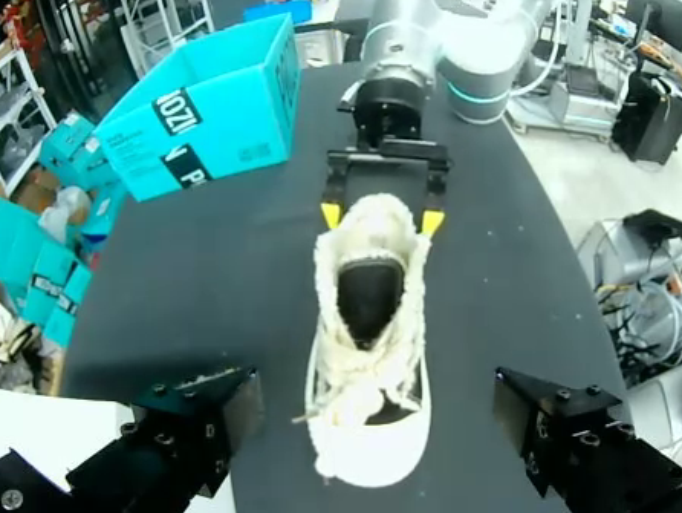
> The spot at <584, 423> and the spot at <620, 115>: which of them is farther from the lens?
the spot at <620, 115>
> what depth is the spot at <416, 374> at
0.207 m
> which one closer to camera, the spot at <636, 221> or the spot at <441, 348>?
the spot at <441, 348>
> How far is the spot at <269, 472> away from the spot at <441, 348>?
0.189 m
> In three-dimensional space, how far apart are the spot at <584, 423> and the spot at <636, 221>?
1.129 m
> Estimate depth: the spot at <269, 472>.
0.227 m
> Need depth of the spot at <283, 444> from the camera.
0.241 m
